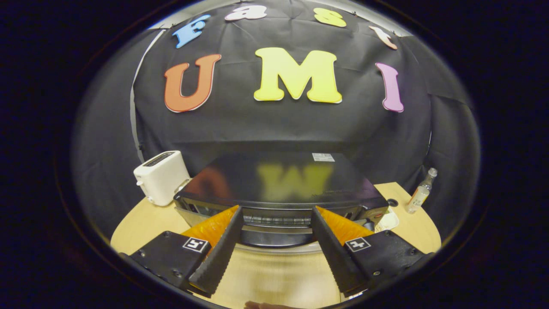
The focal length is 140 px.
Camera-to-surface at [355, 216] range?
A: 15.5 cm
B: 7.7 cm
A
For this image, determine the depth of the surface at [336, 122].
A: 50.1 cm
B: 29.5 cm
A
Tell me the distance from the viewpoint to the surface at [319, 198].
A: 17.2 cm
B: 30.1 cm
A
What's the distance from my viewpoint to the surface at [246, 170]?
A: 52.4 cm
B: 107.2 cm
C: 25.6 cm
C
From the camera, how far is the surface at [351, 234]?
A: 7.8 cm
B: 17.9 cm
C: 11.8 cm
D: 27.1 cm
A
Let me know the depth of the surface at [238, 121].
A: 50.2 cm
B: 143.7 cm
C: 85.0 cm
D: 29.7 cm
A
